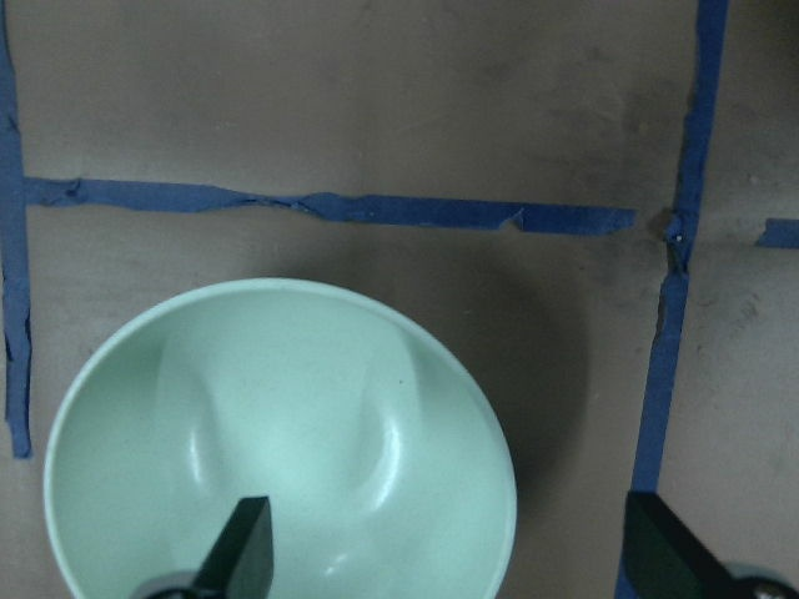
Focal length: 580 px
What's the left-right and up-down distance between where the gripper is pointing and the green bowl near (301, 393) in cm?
4.9 centimetres left, 1.9 centimetres up
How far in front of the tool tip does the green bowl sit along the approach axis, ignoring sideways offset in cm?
5.4 centimetres
